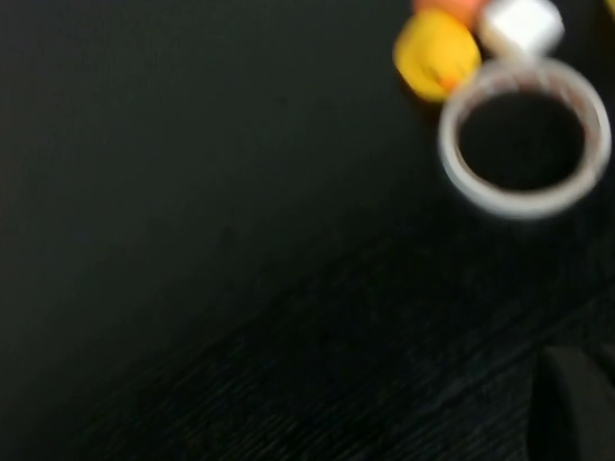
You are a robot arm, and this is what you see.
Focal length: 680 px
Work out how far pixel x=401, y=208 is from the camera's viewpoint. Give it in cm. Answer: Roughly 40.2 cm.
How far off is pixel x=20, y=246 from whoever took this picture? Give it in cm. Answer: Its depth is about 43.0 cm.
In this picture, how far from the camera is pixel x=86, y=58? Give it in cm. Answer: 46.8 cm.
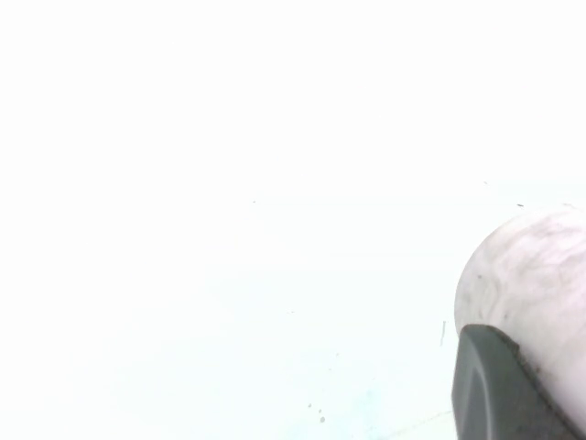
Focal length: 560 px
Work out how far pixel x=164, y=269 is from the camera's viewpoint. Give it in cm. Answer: Roughly 55.6 cm.
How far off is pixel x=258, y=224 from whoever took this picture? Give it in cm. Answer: Its depth is about 56.6 cm.
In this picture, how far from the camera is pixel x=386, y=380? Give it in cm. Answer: 60.9 cm.
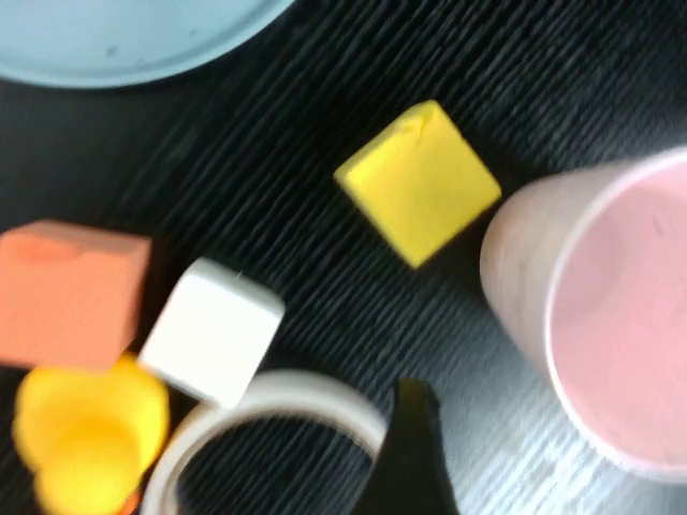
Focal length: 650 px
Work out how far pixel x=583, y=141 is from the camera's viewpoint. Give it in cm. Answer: Roughly 24.1 cm.
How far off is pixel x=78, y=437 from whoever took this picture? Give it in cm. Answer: Its depth is about 20.0 cm.
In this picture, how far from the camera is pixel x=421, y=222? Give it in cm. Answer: 20.4 cm.
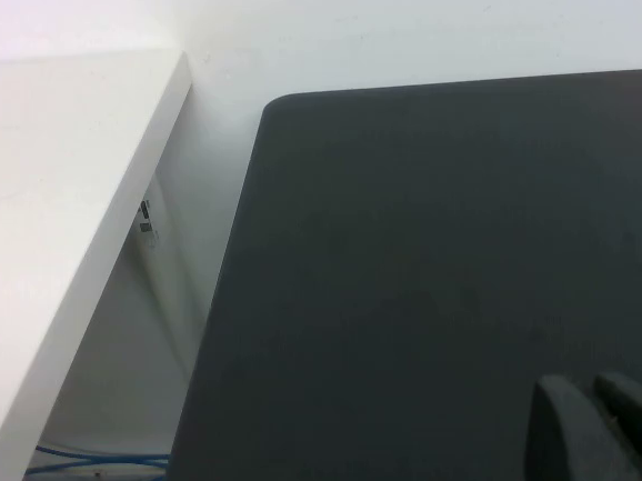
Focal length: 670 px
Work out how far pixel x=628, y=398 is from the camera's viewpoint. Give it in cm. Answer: Roughly 10.2 cm.
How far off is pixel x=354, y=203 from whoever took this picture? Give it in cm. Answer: Its depth is about 44.9 cm.
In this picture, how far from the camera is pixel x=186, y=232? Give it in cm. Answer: 65.6 cm.
